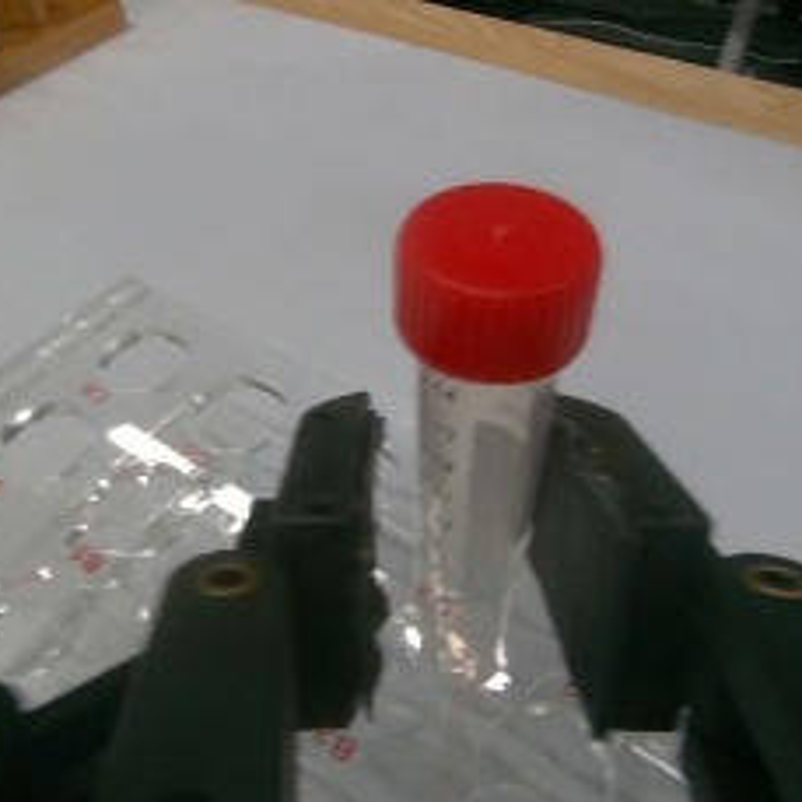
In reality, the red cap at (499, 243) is 1.6 centimeters wide.
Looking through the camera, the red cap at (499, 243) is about 6.2 centimeters away.
